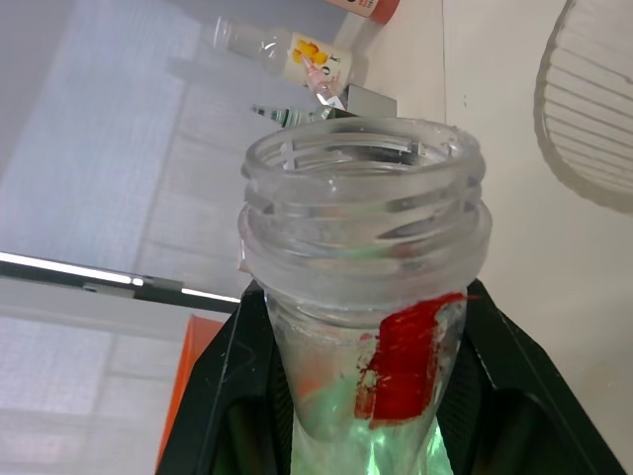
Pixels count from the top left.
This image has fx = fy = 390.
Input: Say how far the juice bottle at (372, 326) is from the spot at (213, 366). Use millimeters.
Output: 26mm
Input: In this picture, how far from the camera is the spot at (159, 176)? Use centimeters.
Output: 66.7cm
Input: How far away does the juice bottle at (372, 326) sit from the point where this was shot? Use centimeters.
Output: 5.7cm
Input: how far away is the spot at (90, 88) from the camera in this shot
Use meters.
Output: 0.644m
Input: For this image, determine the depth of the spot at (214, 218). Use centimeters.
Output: 67.9cm
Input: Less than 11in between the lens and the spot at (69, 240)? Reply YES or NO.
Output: NO
